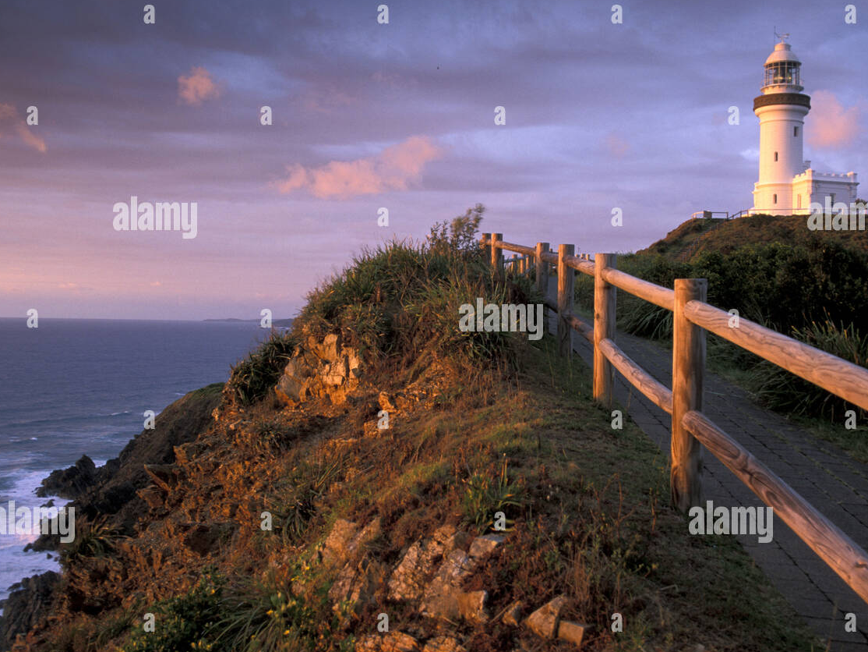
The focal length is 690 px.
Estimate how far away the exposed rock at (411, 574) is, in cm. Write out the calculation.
Edge pixels: (427, 540), (398, 600)
Actual span ≈ 39.9 cm
Span in pixels = √((427 − 398)² + (600 − 540)²) = 67 px
Depth = focal length × actual span ÷ span in pixels = 690 × 39.9 ÷ 67 = 410.9 cm
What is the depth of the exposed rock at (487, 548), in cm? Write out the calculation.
Edge pixels: (470, 544), (503, 544)
Actual span ≈ 19.2 cm
Span in pixels = 503 − 470 = 33 px
Depth = focal length × actual span ÷ span in pixels = 690 × 19.2 ÷ 33 = 401.5 cm
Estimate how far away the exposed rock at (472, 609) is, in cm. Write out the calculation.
Edge pixels: (475, 590), (475, 623)
Actual span ≈ 17.6 cm
Span in pixels = 623 − 590 = 33 px
Depth = focal length × actual span ÷ span in pixels = 690 × 17.6 ÷ 33 = 368.0 cm
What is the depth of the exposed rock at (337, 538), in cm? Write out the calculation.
Edge pixels: (348, 520), (329, 561)
Actual span ≈ 33.1 cm
Span in pixels = √((348 − 329)² + (561 − 520)²) = 45 px
Depth = focal length × actual span ÷ span in pixels = 690 × 33.1 ÷ 45 = 507.5 cm
